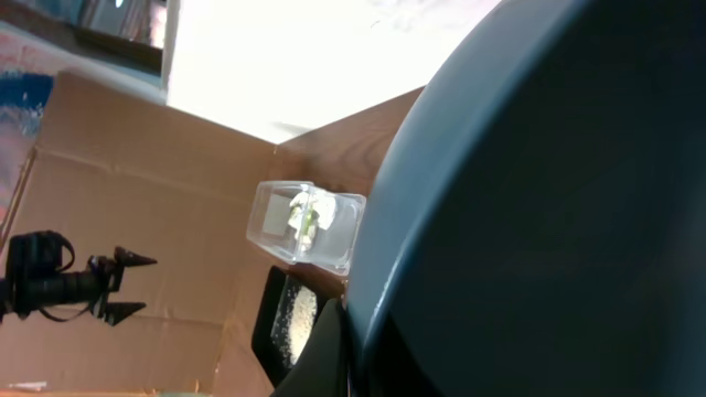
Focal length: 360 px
Query: Estimate depth: the spot at pixel [669, 149]. Reply in plain English.
Result: The depth is 12.5 cm.
Query: The spot at pixel [225, 281] and the spot at pixel [172, 304]: distance? Reply in plain English.
Result: That's roughly 16.5 cm.
Query: What's the range from the camera to the spot at pixel [124, 352]? Reply in plain English.
Result: The spot at pixel [124, 352] sits about 102.2 cm away.
Query: camera to the spot at pixel [225, 281] distance pls
Reply in plain English.
Result: I'd estimate 115.6 cm.
Query: From the camera, how far is the spot at pixel [207, 289]? Reply in plain English.
Result: Somewhere near 113.1 cm.
